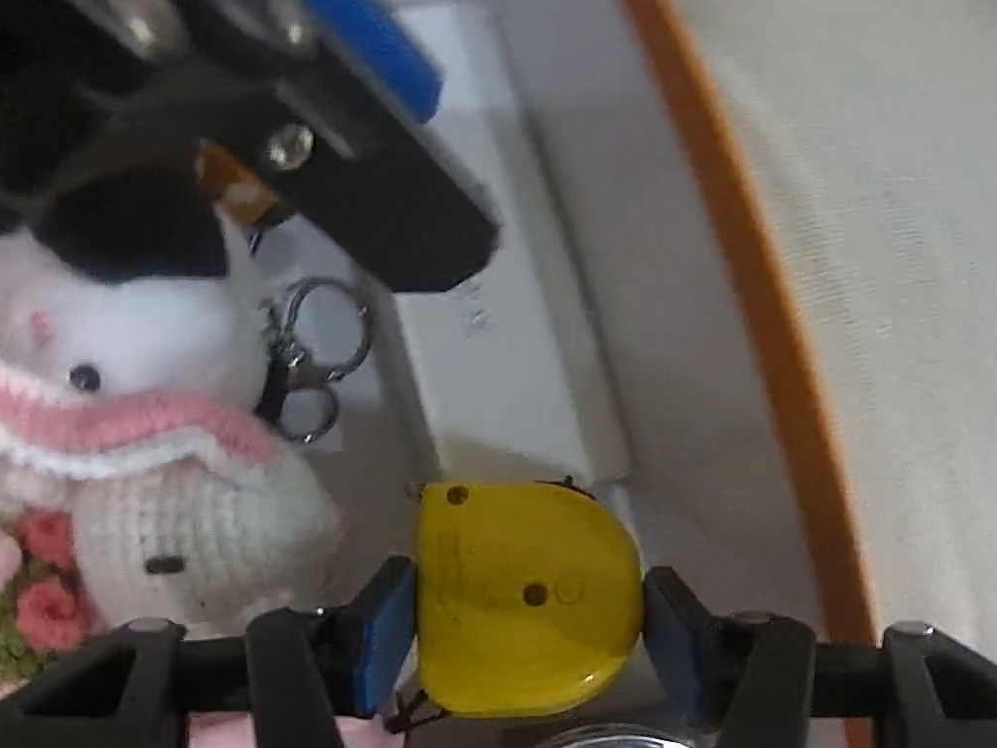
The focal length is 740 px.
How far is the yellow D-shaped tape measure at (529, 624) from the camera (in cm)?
12.9
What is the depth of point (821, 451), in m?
0.126
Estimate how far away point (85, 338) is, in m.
0.124
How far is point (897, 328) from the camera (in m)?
0.269
